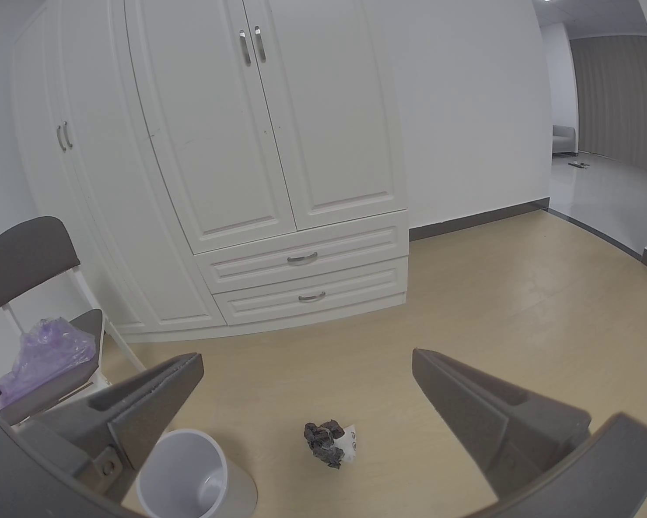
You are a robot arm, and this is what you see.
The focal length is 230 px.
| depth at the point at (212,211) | 0.696m |
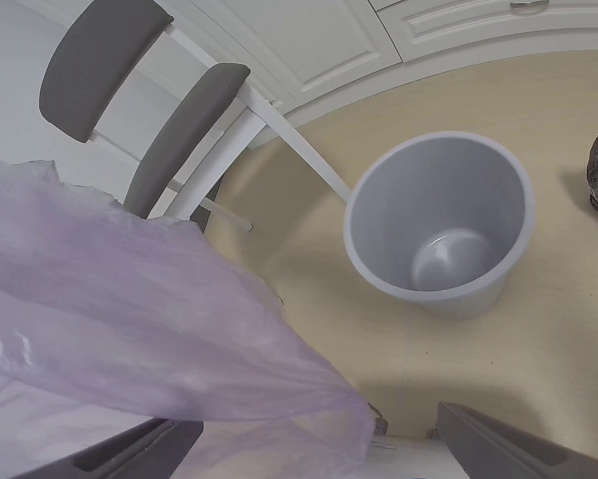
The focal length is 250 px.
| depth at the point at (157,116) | 1.003m |
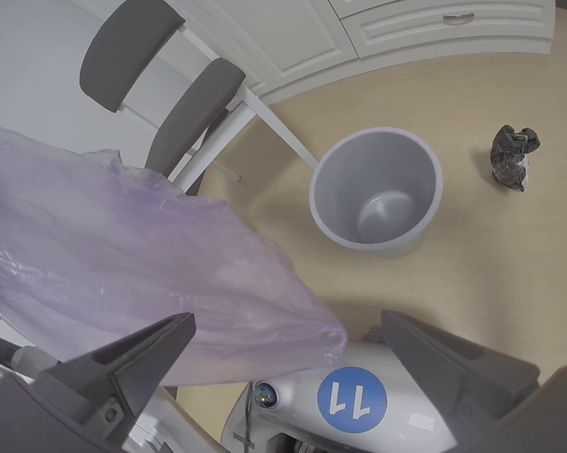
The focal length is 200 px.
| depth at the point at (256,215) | 0.811m |
